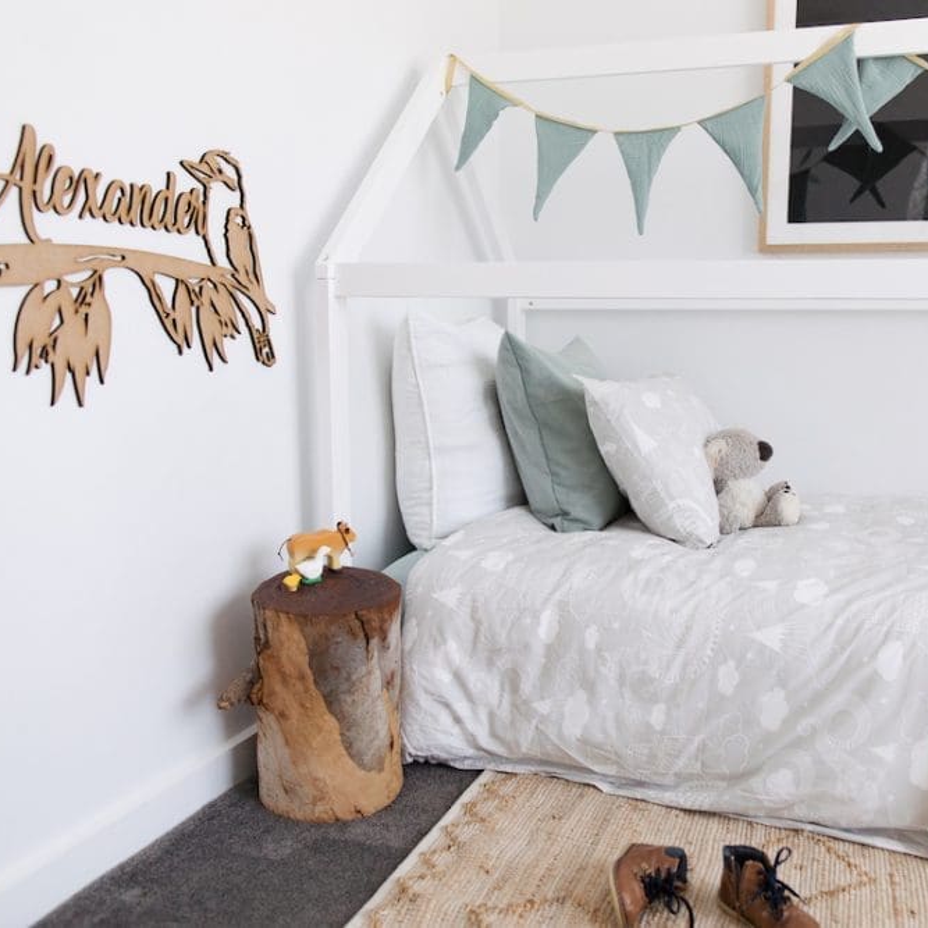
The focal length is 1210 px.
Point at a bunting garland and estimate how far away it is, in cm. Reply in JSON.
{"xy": [856, 117], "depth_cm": 212.5}
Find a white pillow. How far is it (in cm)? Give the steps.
Pixel: (448, 427)
Endpoints: (440, 322), (454, 530)
Size in the image = sqrt((454 - 440)^2 + (530 - 322)^2) = 208 px
True size ≈ 41.0 cm
Depth = focal length * true size / size in the image = 1210 * 41.0 / 208 = 238.5 cm
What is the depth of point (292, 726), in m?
1.975
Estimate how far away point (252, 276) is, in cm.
211.0
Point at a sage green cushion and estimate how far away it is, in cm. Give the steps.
Pixel: (555, 434)
Endpoints: (515, 336), (585, 530)
Size in the image = sqrt((585 - 515)^2 + (530 - 336)^2) = 206 px
True size ≈ 40.6 cm
Depth = focal length * true size / size in the image = 1210 * 40.6 / 206 = 238.5 cm
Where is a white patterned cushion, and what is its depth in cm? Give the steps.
Pixel: (658, 454)
Endpoints: (622, 383), (706, 547)
Size in the image = sqrt((706 - 622)^2 + (547 - 383)^2) = 184 px
True size ≈ 34.7 cm
Depth = focal length * true size / size in the image = 1210 * 34.7 / 184 = 228.2 cm
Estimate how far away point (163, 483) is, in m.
1.962
